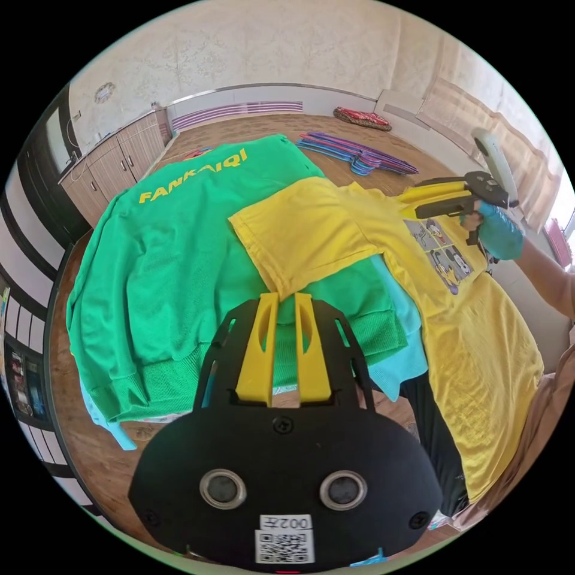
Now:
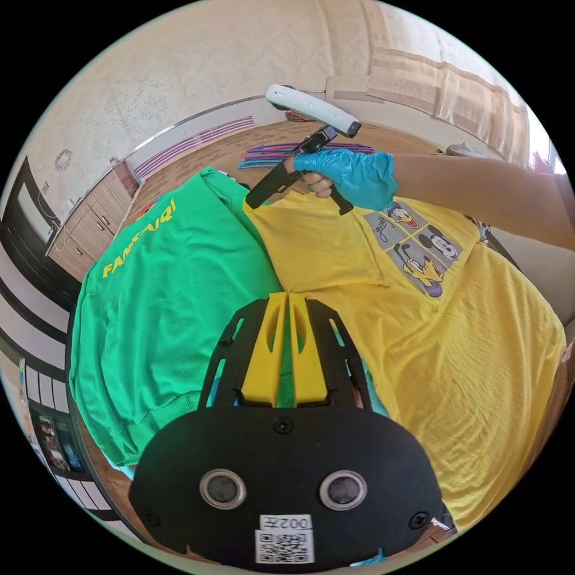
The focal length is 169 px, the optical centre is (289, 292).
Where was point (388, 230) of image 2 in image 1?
[426, 238]
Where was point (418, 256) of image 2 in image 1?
[444, 263]
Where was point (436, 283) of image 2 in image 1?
[455, 285]
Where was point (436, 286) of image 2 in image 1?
[454, 287]
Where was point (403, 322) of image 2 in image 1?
[436, 304]
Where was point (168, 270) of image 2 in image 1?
[236, 209]
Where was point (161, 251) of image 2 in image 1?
[229, 190]
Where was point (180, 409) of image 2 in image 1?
hidden
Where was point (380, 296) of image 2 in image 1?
[422, 280]
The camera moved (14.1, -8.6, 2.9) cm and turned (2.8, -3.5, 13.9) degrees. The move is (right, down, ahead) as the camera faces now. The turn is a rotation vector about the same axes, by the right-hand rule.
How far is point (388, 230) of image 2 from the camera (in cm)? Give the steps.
Match in image 1: (426, 238)
Lens distortion: too large to triangulate
Estimated depth ≈ 32.3 cm
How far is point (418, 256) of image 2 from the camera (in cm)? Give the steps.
Match in image 1: (444, 263)
Lens distortion: too large to triangulate
Estimated depth ≈ 28.4 cm
